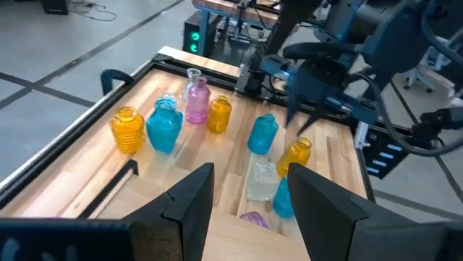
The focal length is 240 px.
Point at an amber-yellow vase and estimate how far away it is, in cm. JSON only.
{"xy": [127, 122], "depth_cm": 50.4}
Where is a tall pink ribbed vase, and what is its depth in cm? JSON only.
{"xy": [198, 93], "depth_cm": 62.7}
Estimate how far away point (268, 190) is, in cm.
50.6
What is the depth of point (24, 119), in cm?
164.0
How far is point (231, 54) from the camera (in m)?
2.730
